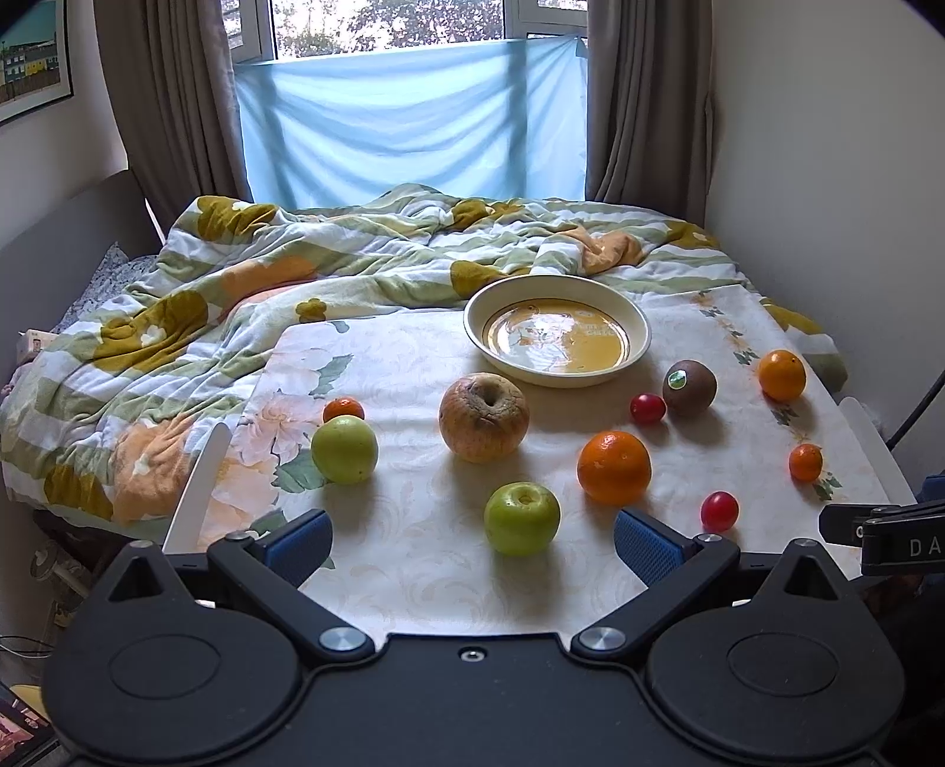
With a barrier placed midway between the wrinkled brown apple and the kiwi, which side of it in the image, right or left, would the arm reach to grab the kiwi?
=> right
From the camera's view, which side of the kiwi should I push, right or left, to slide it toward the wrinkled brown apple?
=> right
